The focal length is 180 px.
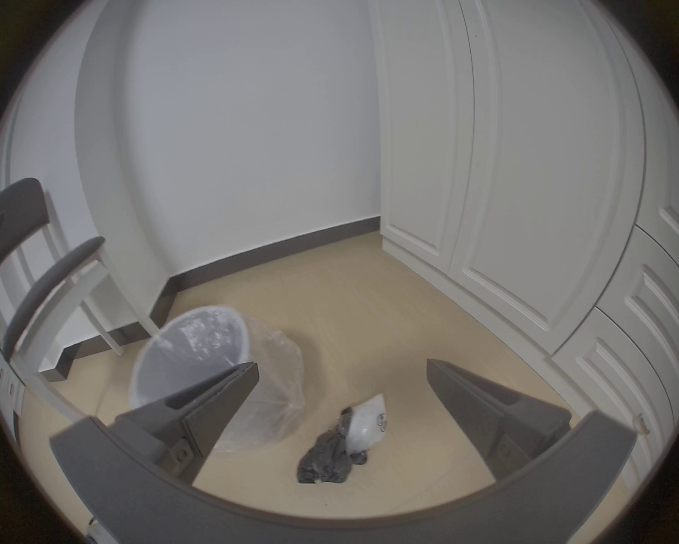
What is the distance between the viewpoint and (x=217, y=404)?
5.2 cm

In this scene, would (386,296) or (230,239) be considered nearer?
(386,296)

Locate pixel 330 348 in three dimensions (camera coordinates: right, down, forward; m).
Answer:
(-0.024, 0.209, 0.488)

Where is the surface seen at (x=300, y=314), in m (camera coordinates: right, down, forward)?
(-0.133, 0.140, 0.601)

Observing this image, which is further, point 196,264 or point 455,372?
point 196,264

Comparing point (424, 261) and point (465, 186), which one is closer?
point (465, 186)

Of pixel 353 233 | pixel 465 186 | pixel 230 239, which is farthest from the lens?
pixel 353 233

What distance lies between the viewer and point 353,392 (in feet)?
1.25

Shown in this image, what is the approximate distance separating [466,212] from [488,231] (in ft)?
0.27

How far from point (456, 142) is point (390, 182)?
32.1 centimetres

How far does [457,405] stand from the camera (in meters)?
0.06

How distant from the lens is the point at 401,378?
39.6cm

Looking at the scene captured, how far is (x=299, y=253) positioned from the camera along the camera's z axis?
37.56 inches

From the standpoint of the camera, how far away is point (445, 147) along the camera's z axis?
0.40 meters

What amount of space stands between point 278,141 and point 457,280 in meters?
0.86

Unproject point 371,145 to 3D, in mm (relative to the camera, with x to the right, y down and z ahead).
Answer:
(163, -645, 812)

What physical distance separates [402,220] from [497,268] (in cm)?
39.6

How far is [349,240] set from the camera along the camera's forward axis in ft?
3.38

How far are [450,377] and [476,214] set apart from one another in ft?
1.62

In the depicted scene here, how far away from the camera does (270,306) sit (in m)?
0.64

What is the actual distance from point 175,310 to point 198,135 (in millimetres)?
741

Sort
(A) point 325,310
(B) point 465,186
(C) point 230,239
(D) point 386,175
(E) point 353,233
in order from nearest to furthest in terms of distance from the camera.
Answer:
1. (B) point 465,186
2. (A) point 325,310
3. (D) point 386,175
4. (C) point 230,239
5. (E) point 353,233

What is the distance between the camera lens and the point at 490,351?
15.90 inches
